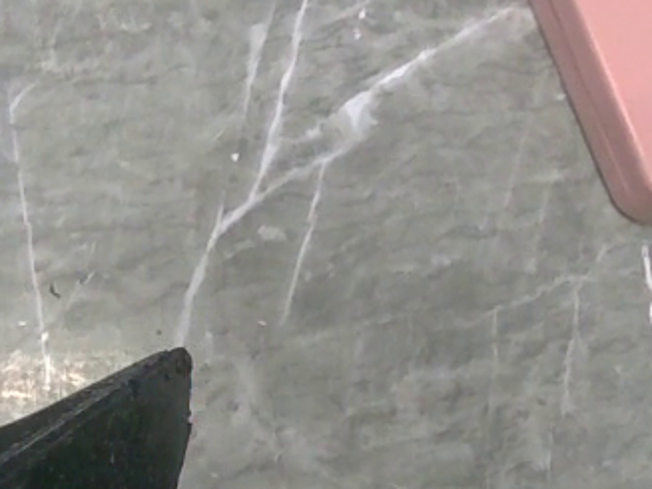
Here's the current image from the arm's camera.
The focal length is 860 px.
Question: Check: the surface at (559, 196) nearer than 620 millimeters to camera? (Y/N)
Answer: Y.

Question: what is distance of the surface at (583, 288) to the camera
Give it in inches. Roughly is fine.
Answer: 12 inches.

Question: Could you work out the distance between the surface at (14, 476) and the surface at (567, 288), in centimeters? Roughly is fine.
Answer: 25 centimeters.

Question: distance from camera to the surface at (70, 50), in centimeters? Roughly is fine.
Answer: 30 centimeters.

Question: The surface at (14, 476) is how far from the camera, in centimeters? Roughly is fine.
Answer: 10 centimeters.

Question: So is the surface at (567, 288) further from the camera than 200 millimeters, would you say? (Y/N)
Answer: Y.

